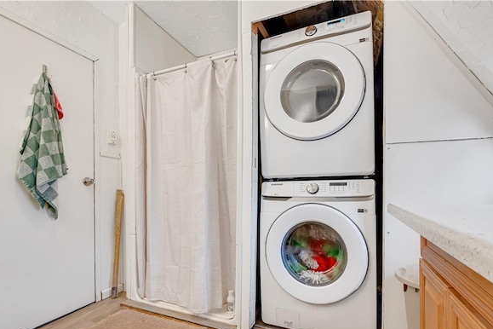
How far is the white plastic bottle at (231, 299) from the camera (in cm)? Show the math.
Endpoints: (231, 290), (230, 312)
Actual span ≈ 14.6 cm
Span in the image = √((231 - 230)² + (312 - 290)²) = 22 px
Focal length ≈ 260 px
Distance from the camera = focal length × actual span / span in the image = 260 × 14.6 / 22 = 172.5 cm
